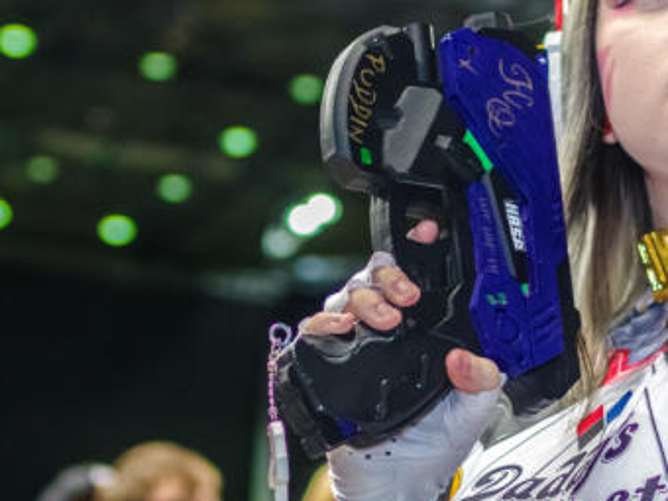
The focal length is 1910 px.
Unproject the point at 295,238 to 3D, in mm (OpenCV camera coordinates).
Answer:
(-279, -85, 14043)

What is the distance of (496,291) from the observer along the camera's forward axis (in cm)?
135

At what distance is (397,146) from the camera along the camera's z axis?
1346 millimetres

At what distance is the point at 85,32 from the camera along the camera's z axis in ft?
36.6

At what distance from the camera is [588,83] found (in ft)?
5.08

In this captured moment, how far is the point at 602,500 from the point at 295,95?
10.7 meters

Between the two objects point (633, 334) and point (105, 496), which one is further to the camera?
point (105, 496)

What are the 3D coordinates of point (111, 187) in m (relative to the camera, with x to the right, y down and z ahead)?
(-1.60, -0.45, 13.81)

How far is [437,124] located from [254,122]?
36.6 feet

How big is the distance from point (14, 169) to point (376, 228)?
40.2 feet

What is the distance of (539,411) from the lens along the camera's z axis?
1431mm

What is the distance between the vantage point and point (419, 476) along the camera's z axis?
1.38 m

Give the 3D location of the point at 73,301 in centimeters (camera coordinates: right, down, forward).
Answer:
(-201, 40, 1482)

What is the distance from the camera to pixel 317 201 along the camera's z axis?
13397 millimetres

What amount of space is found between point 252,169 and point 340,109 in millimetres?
11863

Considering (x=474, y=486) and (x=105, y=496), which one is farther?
(x=105, y=496)

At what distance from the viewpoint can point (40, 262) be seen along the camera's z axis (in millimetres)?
14802

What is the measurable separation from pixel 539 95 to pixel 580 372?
0.21m

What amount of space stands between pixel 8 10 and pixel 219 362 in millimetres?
4679

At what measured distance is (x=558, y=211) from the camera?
4.59 ft
